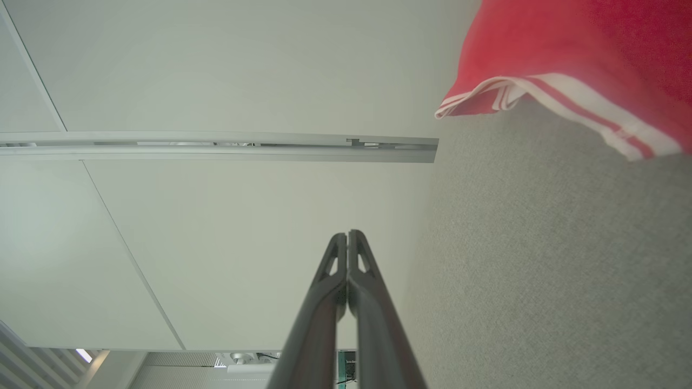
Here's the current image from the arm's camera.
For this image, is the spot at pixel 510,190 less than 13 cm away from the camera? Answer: no
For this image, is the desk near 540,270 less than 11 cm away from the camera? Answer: no
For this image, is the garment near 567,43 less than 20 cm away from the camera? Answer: yes
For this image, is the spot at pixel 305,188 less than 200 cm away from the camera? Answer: yes
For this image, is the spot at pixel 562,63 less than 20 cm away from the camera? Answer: yes
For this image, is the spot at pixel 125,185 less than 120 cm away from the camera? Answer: yes
